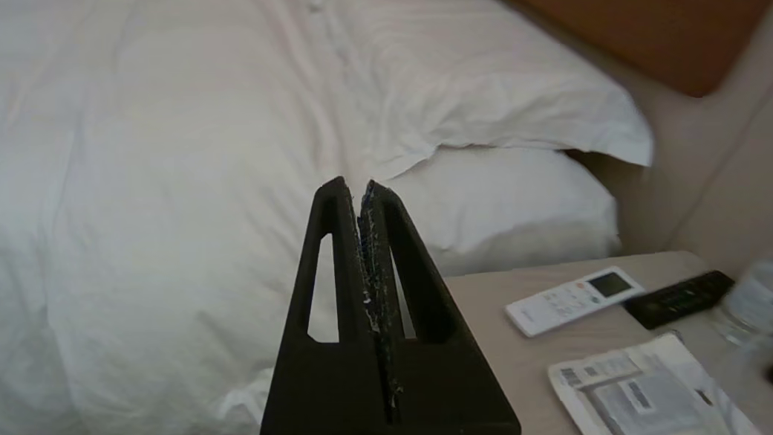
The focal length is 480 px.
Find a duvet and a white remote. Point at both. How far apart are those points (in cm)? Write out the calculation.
Duvet: pixel (70, 172), depth ≈ 61.2 cm
White remote: pixel (575, 300), depth ≈ 61.5 cm
Offset across the image ≈ 66.8 cm
Depth offset = 61.5 - 61.2 = 0.3 cm
Total distance = sqrt(offset across the image^2 + depth offset^2) = sqrt(66.8^2 + 0.3^2) = 66.8 cm
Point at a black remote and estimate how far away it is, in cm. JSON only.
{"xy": [679, 297], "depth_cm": 62.6}
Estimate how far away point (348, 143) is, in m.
0.715
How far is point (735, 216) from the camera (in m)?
0.654
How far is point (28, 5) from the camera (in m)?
1.136
